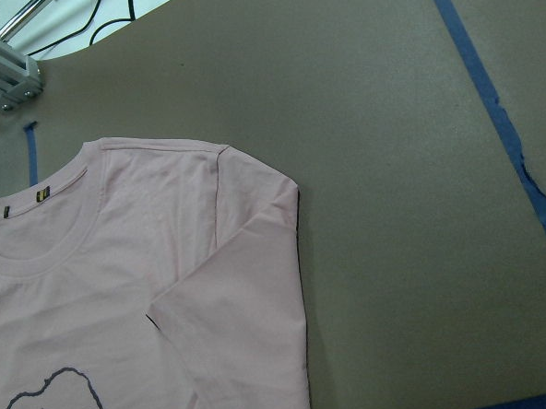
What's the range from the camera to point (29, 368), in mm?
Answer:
370 mm.
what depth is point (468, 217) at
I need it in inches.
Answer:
Point (468, 217) sits about 10.5 in away.
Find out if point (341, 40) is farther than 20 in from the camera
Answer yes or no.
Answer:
no
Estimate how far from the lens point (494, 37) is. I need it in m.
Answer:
The camera is 0.287 m from point (494, 37).
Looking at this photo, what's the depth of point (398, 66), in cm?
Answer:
It's 30.8 cm away.
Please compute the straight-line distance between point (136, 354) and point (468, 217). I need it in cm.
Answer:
Somewhere around 26.1 cm.
